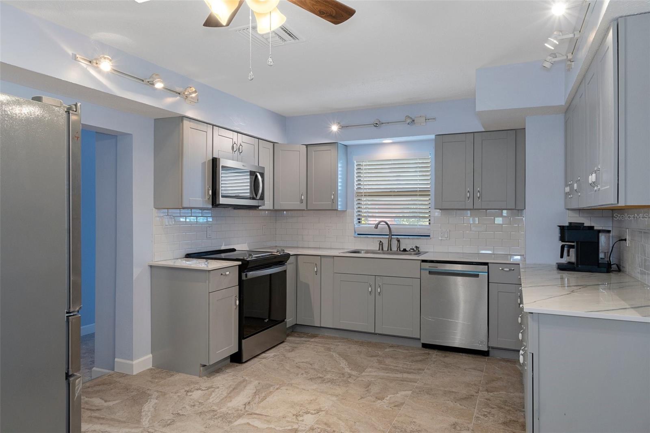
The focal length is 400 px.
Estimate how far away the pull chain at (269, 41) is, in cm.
143.0
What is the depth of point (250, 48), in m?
1.491
